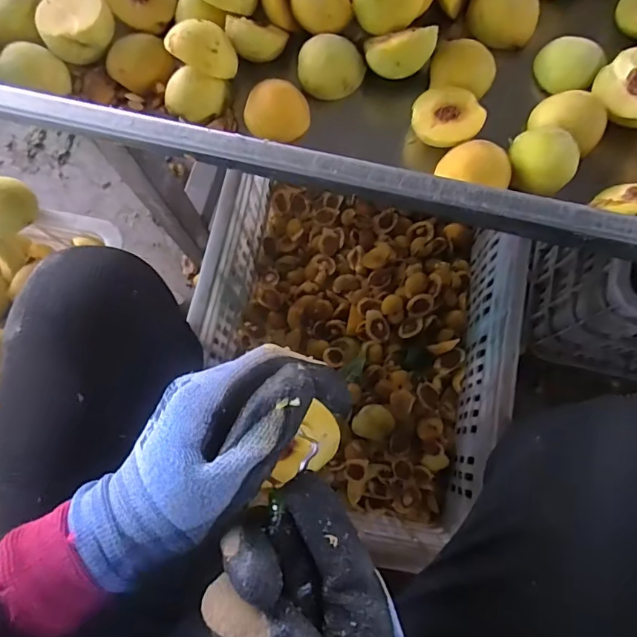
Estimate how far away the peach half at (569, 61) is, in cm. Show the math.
Endpoints: (533, 63), (606, 63)
Physical span ≈ 6.5 cm
Span in pixels = 606 - 533 = 73 px
Focal length ≈ 480 px
Depth = focal length * physical span / span in pixels = 480 * 6.5 / 73 = 42.7 cm
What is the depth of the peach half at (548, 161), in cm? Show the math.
Endpoints: (508, 155), (580, 155)
Physical span ≈ 5.7 cm
Span in pixels = 580 - 508 = 72 px
Depth = focal length * physical span / span in pixels = 480 * 5.7 / 72 = 38.0 cm
